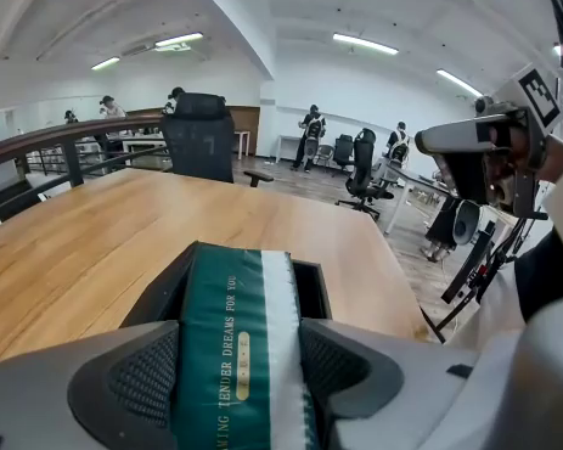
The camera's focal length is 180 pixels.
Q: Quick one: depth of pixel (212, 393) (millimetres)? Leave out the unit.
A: 56
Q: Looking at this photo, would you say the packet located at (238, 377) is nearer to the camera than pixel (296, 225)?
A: yes
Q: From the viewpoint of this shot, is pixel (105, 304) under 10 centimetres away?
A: no
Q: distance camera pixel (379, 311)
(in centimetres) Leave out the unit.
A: 25.9
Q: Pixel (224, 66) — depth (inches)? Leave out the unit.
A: 145.7
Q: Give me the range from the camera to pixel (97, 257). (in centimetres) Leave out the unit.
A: 20.2
